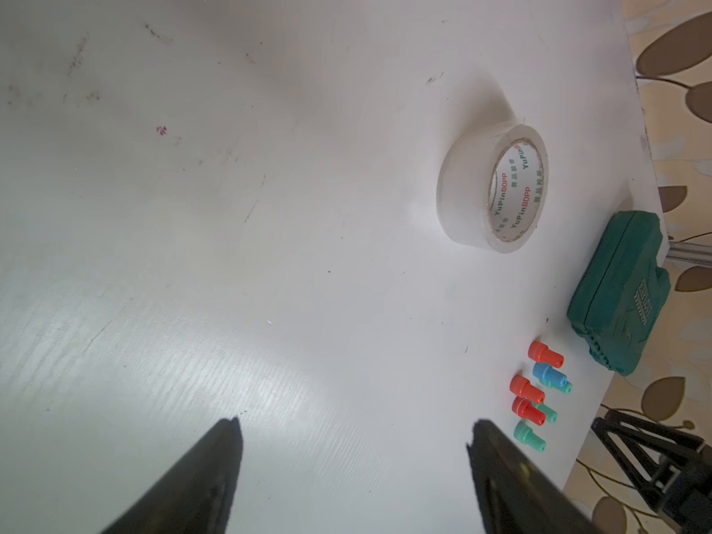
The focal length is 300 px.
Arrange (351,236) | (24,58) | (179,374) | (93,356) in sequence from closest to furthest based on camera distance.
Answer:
(24,58)
(93,356)
(179,374)
(351,236)

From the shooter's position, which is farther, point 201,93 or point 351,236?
point 351,236

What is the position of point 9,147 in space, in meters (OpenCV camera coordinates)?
(-0.149, -0.048, 0.127)

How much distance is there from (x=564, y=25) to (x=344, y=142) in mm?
294

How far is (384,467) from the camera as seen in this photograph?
0.309m

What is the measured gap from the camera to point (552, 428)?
0.546 m

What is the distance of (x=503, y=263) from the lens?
0.344m

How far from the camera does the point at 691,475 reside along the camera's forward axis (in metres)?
0.288

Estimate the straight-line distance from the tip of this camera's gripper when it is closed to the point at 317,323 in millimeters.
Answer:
136

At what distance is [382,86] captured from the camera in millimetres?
214

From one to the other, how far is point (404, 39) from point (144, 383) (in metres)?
0.273

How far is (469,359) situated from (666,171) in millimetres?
577

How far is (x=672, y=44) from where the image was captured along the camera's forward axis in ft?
1.302

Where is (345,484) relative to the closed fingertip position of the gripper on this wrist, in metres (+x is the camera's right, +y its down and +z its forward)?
(-0.010, 0.143, 0.188)

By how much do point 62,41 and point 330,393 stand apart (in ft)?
0.816

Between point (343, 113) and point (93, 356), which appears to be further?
point (343, 113)

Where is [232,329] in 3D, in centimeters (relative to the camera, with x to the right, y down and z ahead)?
(-8.0, 3.8, 19.4)

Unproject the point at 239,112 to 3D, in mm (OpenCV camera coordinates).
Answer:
(-67, -82, 170)

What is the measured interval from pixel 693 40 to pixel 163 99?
0.614 metres

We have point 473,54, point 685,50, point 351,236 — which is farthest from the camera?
point 685,50

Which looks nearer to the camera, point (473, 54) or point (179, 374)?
point (179, 374)

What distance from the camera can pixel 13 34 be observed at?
0.398ft

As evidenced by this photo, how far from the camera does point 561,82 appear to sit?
0.329m

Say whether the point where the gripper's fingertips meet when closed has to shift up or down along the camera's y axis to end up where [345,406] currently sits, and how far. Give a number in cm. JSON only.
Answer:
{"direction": "down", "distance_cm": 6.4}

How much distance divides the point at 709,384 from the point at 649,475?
519 millimetres

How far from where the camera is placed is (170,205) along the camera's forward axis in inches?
6.38

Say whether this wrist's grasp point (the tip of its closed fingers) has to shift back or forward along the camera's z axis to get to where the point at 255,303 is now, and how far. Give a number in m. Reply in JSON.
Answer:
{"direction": "forward", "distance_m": 0.104}
